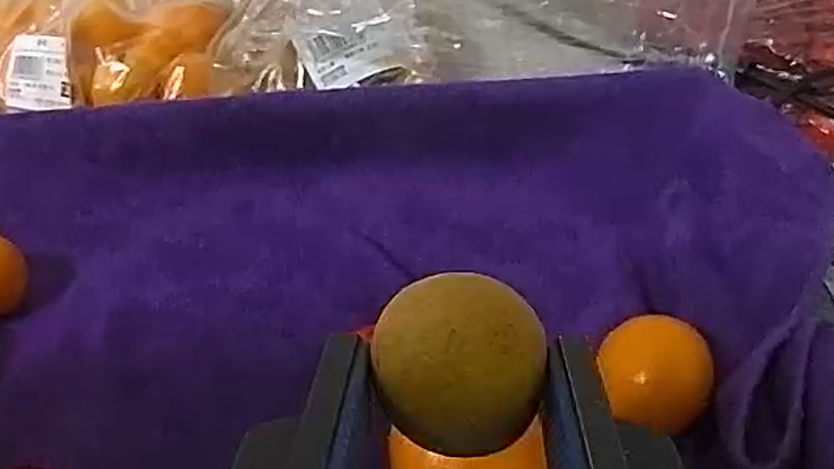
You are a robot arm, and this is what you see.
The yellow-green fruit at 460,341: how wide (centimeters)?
2.4 centimeters
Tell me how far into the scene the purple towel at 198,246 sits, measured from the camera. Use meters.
0.282 meters
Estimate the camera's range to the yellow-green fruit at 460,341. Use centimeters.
11.0 centimeters
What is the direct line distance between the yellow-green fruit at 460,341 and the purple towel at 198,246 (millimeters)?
196 millimeters
